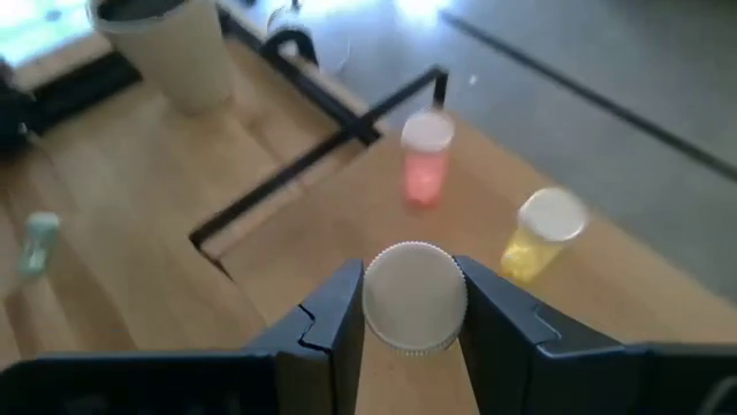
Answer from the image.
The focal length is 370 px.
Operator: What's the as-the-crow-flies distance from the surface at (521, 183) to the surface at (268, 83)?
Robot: about 42.1 cm
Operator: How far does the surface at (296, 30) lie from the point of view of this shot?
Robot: about 55.7 cm
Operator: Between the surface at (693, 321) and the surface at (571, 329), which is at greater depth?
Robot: the surface at (693, 321)
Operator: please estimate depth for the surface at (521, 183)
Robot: about 26.0 cm
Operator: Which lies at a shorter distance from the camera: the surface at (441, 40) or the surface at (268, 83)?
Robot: the surface at (268, 83)
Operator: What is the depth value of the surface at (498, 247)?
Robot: about 23.5 cm
